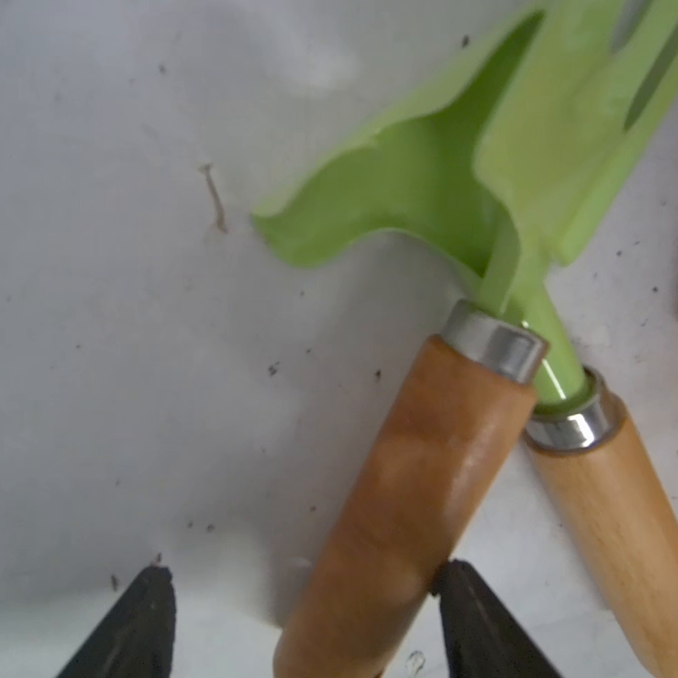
1. To point the jaws dead-on at the light green rake near <389, 513>, how much should they move horizontally and vertically in the gripper's own frame?
Right: 1.8 cm / up: 1.8 cm
